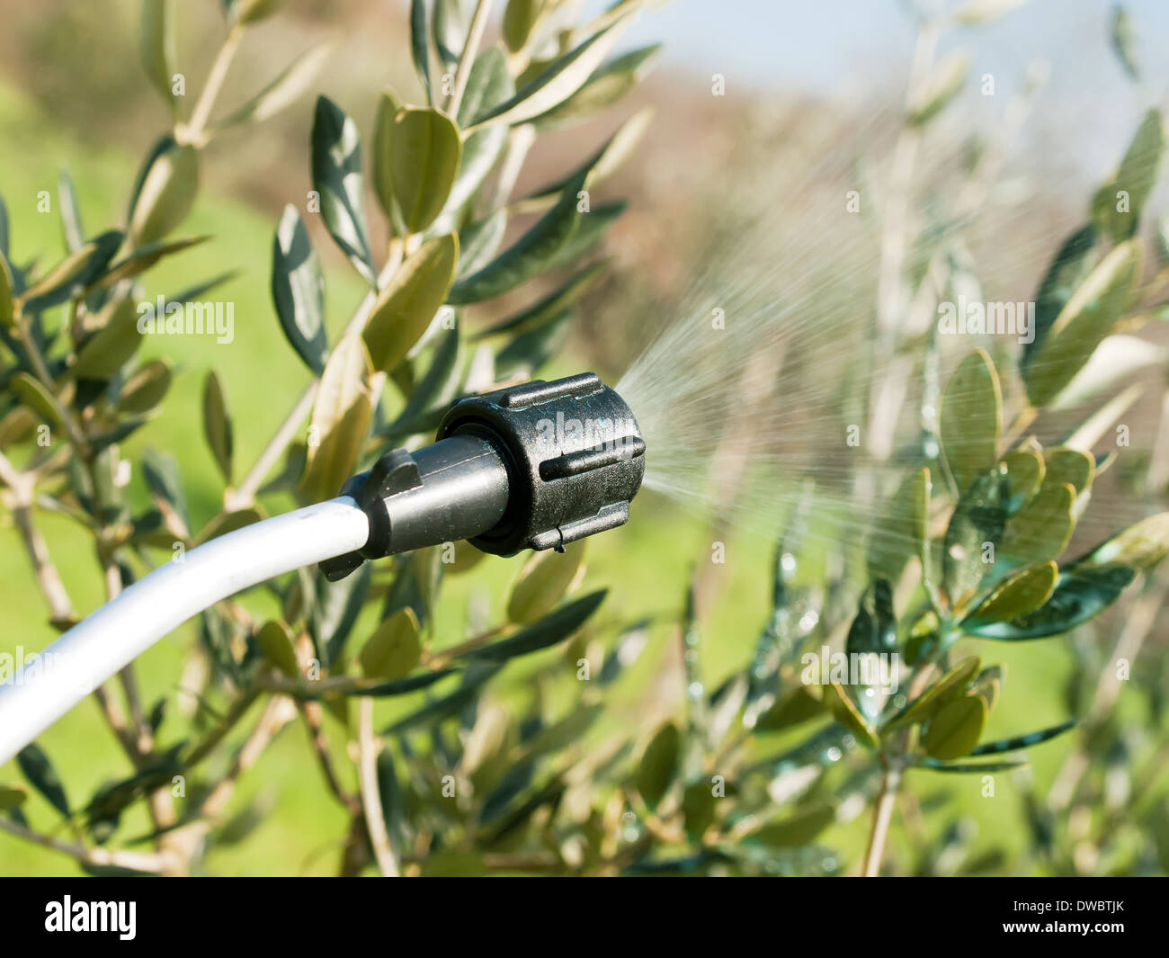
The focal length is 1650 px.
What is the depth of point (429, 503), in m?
0.325
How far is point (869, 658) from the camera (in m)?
0.411
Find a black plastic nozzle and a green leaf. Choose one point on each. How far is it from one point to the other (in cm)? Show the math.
Black plastic nozzle: at (505, 474), depth ≈ 33.6 cm
Green leaf: at (340, 183), depth ≈ 40.4 cm
Difference across the image ≈ 8.4 cm
Depth difference = 40.4 − 33.6 = 6.8 cm
Total distance = √(difference across the image² + depth difference²) = √(8.4² + 6.8²) = 10.8 cm
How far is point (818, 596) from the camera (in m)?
0.525
